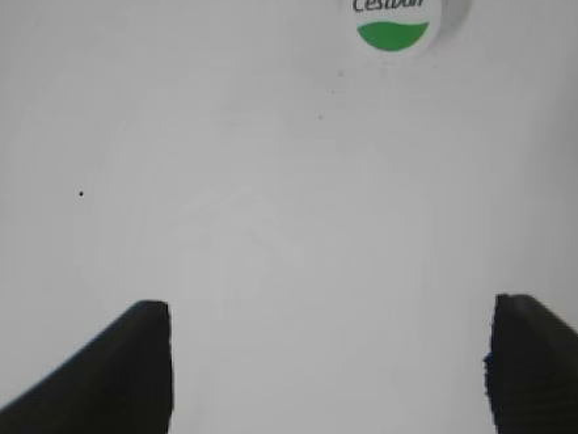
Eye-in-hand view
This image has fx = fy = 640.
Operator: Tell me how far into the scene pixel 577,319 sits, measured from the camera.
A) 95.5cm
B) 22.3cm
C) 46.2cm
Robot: B)
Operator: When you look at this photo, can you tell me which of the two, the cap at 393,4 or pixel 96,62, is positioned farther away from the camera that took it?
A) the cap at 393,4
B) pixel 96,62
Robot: B)
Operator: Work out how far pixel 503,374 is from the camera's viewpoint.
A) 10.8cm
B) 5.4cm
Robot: A)
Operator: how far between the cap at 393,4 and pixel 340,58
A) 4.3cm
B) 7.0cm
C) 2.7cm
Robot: C)
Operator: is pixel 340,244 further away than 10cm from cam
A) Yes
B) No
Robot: A)
